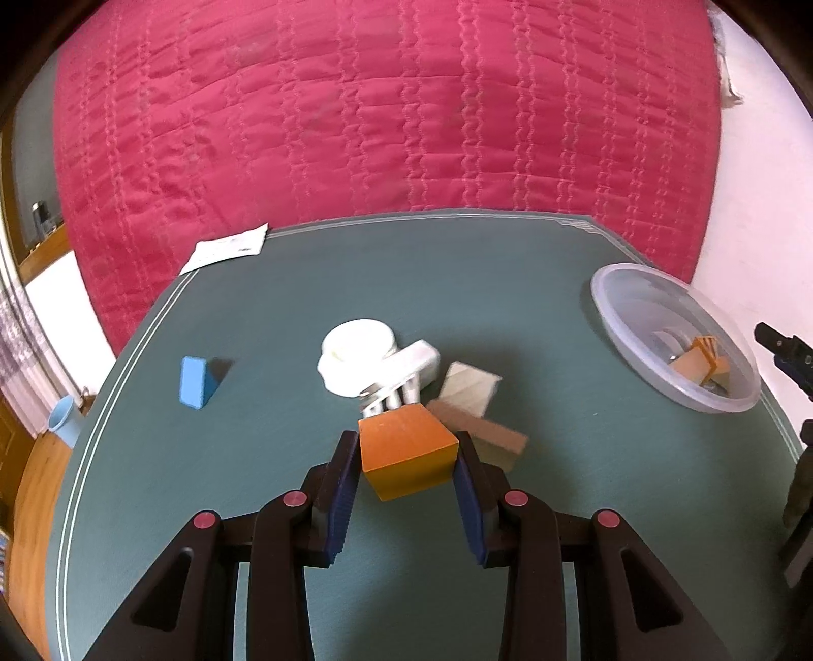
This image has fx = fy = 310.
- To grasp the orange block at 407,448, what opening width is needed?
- 32 mm
